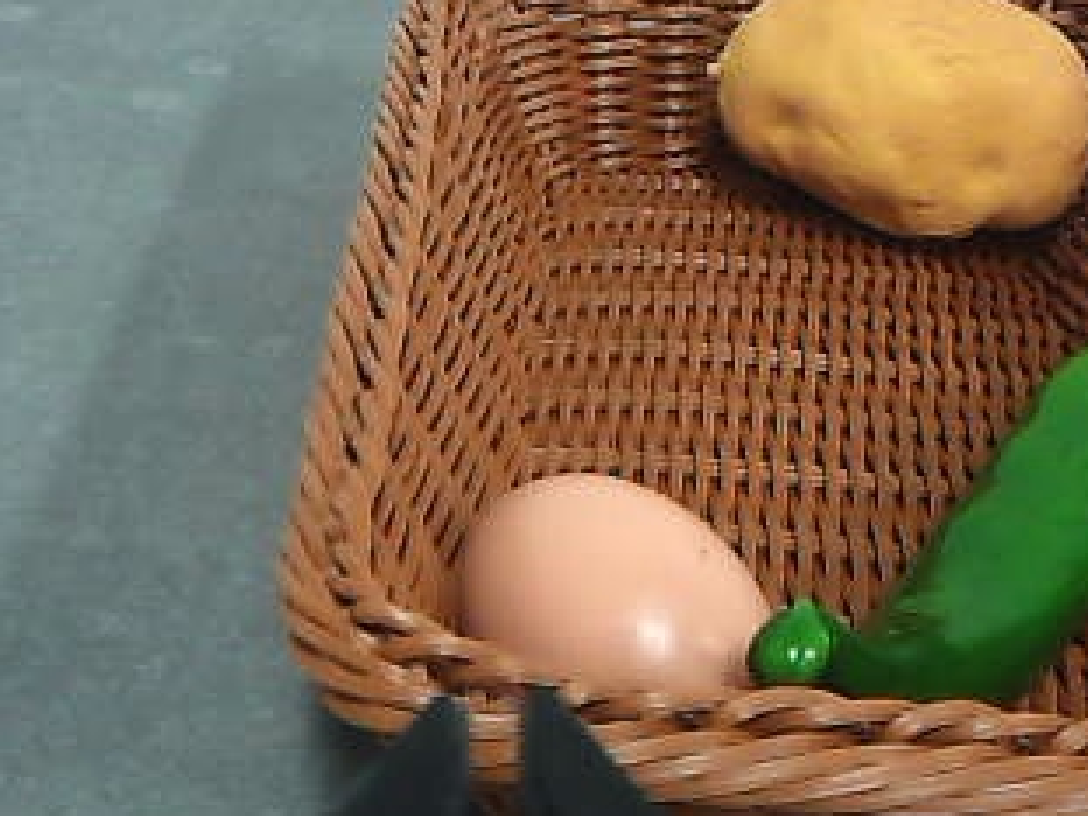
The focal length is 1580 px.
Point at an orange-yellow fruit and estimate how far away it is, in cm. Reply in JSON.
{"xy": [907, 99], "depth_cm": 37.4}
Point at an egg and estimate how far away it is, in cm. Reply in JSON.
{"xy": [606, 583], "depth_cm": 25.1}
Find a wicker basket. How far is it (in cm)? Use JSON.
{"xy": [505, 152], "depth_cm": 40.7}
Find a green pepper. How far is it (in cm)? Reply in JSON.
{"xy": [1026, 527], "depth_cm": 28.1}
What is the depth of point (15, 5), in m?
0.545
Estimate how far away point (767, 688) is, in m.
0.216
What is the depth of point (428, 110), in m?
0.347
